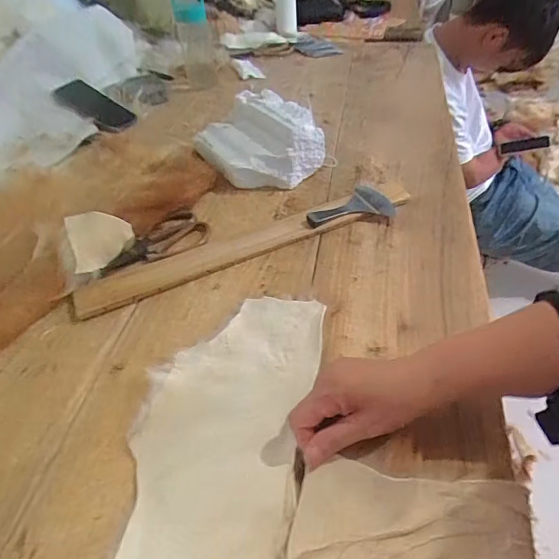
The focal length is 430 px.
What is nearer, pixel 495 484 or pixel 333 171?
pixel 495 484

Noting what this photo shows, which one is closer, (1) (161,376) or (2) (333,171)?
(1) (161,376)

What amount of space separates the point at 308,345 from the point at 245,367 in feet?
0.24

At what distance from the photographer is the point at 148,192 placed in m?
0.62

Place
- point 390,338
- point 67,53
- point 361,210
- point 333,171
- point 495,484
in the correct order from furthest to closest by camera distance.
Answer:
point 67,53
point 333,171
point 361,210
point 390,338
point 495,484

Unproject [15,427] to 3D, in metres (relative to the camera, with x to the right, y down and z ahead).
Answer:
(-0.262, 0.147, 0.424)

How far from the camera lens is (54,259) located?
1.731 feet

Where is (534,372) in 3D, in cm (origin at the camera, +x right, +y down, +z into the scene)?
(21.8, 8.0, 36.6)

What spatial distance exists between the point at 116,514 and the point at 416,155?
0.71m

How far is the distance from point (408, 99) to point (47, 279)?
0.86m

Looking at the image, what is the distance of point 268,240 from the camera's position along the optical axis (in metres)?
0.59

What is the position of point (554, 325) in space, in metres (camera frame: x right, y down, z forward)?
(0.238, 0.040, 0.368)

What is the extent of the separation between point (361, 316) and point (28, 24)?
801 millimetres

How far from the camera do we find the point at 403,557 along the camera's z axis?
327 mm

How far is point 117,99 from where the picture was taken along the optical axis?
893mm

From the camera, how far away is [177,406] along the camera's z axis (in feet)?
1.38

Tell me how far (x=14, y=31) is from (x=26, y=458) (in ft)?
2.48

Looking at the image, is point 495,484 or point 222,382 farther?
point 222,382

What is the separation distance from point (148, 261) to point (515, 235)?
136.6 cm

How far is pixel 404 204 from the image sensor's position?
2.112 ft

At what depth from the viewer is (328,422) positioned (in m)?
0.37

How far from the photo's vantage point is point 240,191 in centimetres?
68.6

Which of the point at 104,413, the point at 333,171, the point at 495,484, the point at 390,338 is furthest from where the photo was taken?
the point at 333,171
